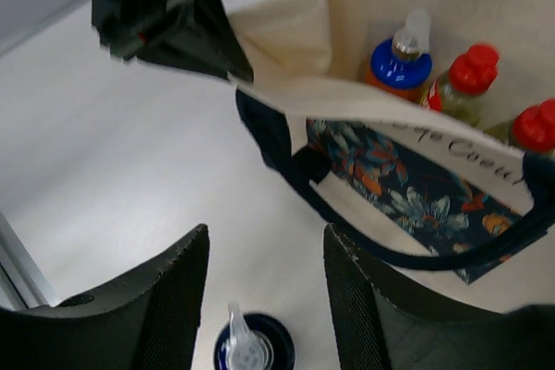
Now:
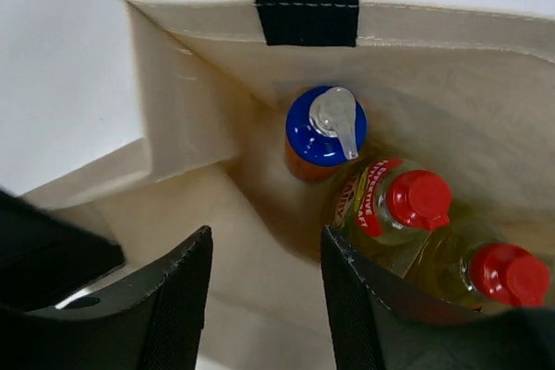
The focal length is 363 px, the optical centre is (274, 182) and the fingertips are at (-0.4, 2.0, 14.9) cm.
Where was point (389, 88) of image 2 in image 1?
[452, 35]
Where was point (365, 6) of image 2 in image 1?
out of view
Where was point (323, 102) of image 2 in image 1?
[408, 19]
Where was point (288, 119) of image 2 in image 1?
[374, 52]
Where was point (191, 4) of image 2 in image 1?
out of view
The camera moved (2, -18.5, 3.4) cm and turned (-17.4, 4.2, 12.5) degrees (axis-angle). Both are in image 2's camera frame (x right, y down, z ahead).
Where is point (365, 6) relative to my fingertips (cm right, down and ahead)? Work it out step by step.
In image 1: out of view, so can't triangulate
Estimated depth ~ 13.6 cm
Right of the camera = (x - centre x) * depth / focal length = (365 - 274) * 13.6 / 363 = 3.4 cm
Down from the camera = (y - centre y) * depth / focal length = (6 - 182) * 13.6 / 363 = -6.6 cm
Offset = (right, down, depth) - fingertips = (3.4, -6.6, 13.6) - (-0.4, 2.0, 14.9) = (3.8, -8.6, -1.3) cm
Between the fingers? no
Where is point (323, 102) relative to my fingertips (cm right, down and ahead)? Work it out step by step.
In image 1: (408, 19)
Lens distortion: small
With the camera's turn undone = (408, 19) rotated by (17.4, -4.2, -12.5) degrees = (346, -163)
Shift in y = -163 - 102 = -265 px
Pixels from centre = -163 - 182 = -345 px
Depth = (focal length * move down - pixels from centre * move ahead) / shift = (363 * (-18.5) - (-345) * 3.4) / (-265) = (-6715.5 - (-1173)) / (-265) = -5542.5 / (-265) = 20.9 cm
Right of the camera = (x - centre x) * depth / focal length = (323 - 274) * 20.9 / 363 = 2.8 cm
Down from the camera = (y - centre y) * depth / focal length = (102 - 182) * 20.9 / 363 = -4.6 cm
Offset = (right, down, depth) - fingertips = (2.8, -4.6, 20.9) - (-0.4, 2.0, 14.9) = (3.2, -6.6, 6.0) cm
Between the fingers? no
